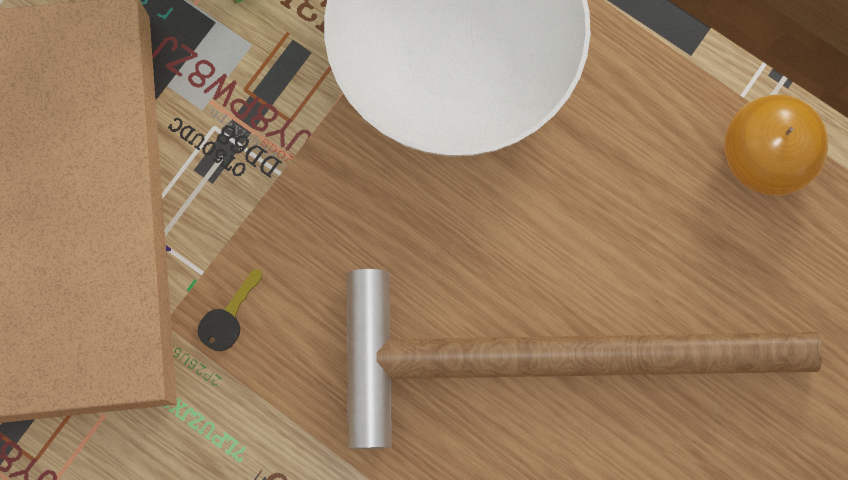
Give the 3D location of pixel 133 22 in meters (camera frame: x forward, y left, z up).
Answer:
(0.913, 0.184, 0.137)

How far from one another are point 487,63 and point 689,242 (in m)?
0.176

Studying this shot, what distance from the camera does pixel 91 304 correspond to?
2.888 feet

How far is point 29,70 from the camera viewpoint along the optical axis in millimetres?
908

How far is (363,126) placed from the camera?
0.945 m

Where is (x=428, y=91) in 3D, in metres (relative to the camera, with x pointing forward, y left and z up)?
(0.945, -0.003, 0.097)

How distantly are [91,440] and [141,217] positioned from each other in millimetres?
145

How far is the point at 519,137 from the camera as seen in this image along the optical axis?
0.886 metres

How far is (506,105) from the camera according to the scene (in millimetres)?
938

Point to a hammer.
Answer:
[532,356]

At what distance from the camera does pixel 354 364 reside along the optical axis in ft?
2.929

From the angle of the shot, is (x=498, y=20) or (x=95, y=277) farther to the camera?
(x=498, y=20)

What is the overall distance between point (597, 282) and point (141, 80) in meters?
0.316

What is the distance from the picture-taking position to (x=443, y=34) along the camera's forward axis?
3.124 feet

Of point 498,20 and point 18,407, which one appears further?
point 498,20

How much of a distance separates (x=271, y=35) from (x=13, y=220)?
0.207 metres

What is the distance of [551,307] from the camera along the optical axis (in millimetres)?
923

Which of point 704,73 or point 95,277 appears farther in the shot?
point 704,73
